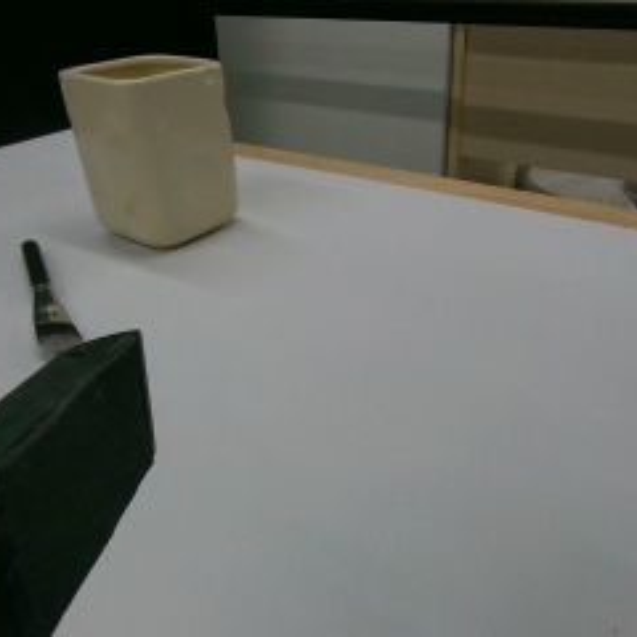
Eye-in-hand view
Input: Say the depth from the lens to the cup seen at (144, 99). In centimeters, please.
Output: 32.9 centimeters
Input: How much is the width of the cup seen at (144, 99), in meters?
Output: 0.095 meters
